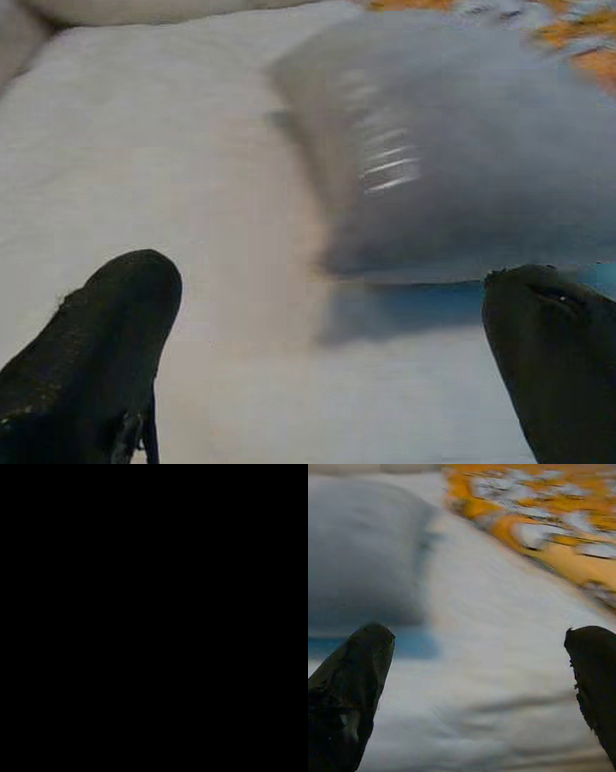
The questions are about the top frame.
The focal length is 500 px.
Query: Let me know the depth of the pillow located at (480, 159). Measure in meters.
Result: 0.291
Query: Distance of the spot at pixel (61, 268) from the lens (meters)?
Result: 0.408
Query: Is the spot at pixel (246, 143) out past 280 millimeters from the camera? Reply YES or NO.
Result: YES
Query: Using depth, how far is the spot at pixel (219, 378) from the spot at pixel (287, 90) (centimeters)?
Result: 32.9
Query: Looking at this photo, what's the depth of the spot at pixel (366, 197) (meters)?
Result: 0.296
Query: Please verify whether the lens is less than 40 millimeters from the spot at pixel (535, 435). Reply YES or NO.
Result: NO
